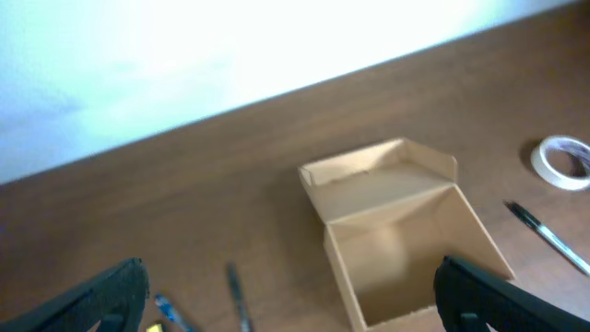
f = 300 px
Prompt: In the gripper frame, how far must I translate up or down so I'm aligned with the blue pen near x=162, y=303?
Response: 12.4 inches down

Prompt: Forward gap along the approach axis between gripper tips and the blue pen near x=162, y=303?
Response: 9.5 inches

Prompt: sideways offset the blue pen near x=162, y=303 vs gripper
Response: 8.0 inches left

